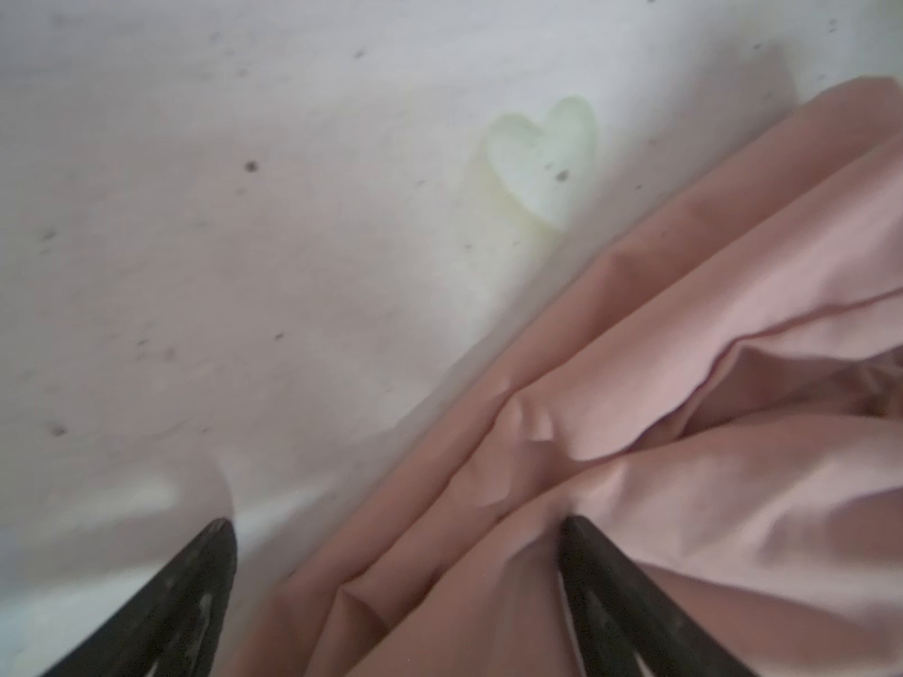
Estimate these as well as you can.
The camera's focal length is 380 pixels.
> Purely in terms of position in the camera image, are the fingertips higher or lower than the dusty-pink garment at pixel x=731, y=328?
lower
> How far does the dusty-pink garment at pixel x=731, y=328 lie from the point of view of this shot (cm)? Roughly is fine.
9
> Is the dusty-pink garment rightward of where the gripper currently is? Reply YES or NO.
YES
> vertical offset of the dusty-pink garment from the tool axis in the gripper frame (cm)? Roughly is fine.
up by 5
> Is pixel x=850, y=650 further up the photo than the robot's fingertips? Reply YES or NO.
NO
